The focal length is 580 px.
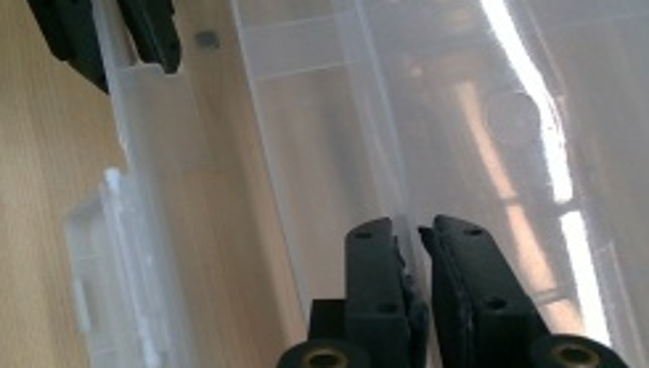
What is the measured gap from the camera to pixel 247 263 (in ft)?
0.898

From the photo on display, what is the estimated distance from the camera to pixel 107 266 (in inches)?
8.17

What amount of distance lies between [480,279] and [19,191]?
0.825ft

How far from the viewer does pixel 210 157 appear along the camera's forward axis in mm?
287

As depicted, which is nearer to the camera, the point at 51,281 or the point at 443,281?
the point at 443,281

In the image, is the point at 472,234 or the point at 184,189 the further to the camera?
the point at 184,189

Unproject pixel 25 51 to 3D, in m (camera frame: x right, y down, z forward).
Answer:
(-0.145, -0.064, 0.295)

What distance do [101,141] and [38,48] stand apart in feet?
0.189

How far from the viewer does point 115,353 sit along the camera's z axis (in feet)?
0.651

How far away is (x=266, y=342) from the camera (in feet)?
0.864

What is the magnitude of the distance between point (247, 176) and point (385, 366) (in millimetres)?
218

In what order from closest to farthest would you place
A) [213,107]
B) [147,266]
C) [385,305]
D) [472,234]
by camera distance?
[385,305] → [472,234] → [147,266] → [213,107]

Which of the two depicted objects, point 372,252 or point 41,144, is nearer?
point 372,252

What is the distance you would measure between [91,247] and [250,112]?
0.112m

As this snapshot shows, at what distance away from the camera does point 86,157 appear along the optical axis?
11.10 inches

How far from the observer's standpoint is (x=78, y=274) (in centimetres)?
21.3

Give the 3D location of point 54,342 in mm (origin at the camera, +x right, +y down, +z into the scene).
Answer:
(-118, 70, 256)

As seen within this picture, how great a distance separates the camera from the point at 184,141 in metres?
0.289

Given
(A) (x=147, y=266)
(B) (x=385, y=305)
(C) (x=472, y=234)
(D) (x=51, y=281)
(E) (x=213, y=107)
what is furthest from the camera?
(E) (x=213, y=107)

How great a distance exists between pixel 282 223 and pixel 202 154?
2.04 inches

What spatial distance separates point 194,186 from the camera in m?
0.282

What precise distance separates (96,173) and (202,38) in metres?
0.087

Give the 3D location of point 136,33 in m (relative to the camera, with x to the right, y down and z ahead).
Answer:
(-0.066, -0.053, 0.213)
